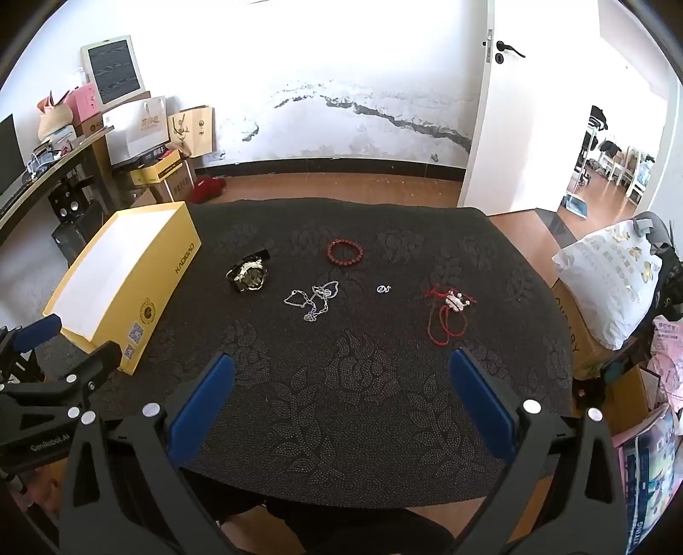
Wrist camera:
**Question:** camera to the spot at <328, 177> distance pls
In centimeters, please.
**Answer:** 161.6cm.

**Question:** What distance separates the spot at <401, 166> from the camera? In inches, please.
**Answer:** 62.4in.

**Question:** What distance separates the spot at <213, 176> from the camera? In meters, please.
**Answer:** 1.701m.

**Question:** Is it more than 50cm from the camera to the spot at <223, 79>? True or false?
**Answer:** True.

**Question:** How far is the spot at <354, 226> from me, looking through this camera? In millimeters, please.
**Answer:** 515mm.

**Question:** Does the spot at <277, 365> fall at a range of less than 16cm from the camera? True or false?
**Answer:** False.

